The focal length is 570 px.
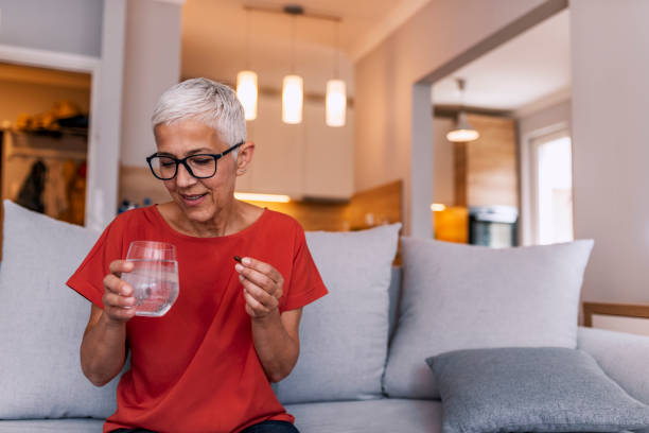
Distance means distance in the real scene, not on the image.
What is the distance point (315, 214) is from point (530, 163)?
106 inches

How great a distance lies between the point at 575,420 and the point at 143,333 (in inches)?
37.6

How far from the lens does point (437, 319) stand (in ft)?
5.73

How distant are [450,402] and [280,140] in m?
5.15

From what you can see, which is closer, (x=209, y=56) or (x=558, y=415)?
(x=558, y=415)

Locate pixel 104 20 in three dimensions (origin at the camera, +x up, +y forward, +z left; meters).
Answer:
(1.36, 3.95, 1.53)

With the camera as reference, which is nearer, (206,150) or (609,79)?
(206,150)

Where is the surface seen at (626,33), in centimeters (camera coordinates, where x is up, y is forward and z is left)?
(83, 257, -137)

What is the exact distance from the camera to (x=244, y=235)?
1272mm

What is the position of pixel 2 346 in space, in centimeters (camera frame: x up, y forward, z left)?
(-33, 142, 81)

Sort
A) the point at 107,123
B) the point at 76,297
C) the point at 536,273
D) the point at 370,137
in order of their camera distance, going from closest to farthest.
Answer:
the point at 76,297
the point at 536,273
the point at 107,123
the point at 370,137

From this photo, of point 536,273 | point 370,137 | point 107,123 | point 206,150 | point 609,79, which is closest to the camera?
point 206,150

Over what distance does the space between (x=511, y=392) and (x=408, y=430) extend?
271mm

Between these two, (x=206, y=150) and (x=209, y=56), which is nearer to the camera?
(x=206, y=150)

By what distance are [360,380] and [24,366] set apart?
2.98ft

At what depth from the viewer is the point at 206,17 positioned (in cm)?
499

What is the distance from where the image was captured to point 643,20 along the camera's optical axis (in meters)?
2.49

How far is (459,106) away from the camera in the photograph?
697 centimetres

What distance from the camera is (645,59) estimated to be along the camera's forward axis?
248 cm

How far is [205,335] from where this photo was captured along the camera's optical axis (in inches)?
47.1

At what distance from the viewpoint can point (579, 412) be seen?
125 centimetres

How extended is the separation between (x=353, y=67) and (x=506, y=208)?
8.10 ft

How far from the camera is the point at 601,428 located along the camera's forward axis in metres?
1.25
